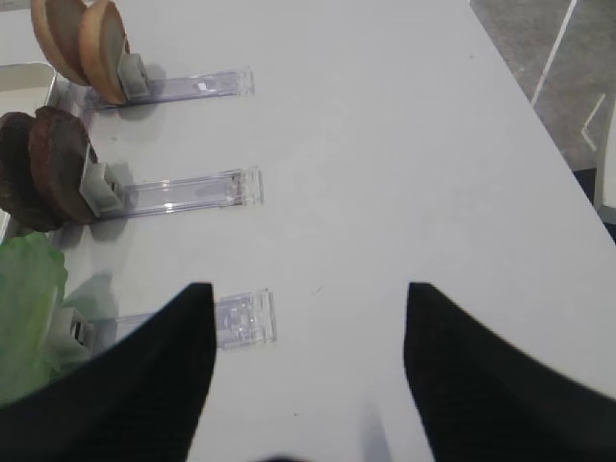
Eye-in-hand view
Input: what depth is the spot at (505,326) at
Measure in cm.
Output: 33
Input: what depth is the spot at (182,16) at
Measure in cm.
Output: 58
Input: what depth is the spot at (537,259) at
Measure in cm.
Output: 36
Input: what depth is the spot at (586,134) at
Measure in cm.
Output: 155
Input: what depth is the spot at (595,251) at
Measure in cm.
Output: 36
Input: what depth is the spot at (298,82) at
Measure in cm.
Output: 50
